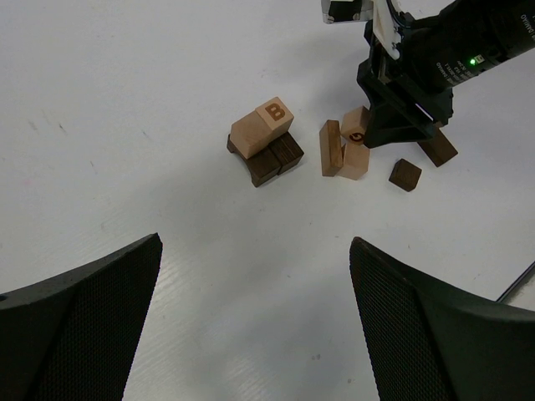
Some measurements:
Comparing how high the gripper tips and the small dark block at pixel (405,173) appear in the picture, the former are lower.
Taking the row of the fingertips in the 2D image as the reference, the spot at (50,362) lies below it.
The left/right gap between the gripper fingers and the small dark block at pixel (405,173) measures 7 inches to the right.
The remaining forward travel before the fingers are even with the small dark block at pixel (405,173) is 8 inches.
